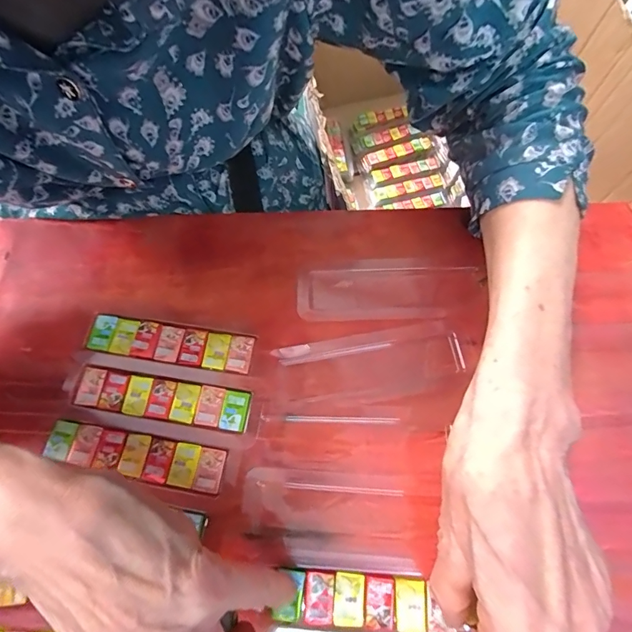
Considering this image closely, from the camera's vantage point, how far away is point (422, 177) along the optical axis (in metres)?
0.722

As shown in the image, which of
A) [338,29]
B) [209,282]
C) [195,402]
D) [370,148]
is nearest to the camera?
[338,29]

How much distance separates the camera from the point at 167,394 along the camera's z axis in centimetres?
26.6

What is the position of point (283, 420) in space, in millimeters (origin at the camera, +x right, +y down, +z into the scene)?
(-21, 70, 262)

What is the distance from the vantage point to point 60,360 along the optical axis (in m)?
0.286

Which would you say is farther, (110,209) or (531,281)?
(110,209)

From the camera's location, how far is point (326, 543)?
0.239 metres

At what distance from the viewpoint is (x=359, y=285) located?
294 millimetres

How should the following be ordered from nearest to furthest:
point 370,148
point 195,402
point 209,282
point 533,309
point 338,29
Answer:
point 533,309 < point 338,29 < point 195,402 < point 209,282 < point 370,148

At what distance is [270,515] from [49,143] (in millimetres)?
260

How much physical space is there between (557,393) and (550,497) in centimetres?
4.3

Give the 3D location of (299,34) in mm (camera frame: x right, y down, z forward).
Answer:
(-9, -159, 222)

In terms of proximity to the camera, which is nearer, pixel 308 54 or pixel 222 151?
pixel 308 54

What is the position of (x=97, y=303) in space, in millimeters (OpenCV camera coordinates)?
(-164, -10, 296)

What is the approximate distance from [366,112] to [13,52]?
69.5 centimetres

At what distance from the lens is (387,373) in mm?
270

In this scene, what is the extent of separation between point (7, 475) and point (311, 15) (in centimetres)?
26.8

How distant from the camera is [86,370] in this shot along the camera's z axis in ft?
0.902

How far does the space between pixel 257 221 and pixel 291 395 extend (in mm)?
143

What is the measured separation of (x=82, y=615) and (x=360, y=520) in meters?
0.149

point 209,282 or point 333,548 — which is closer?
point 333,548

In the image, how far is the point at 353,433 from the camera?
0.857 ft

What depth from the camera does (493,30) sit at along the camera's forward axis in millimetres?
196
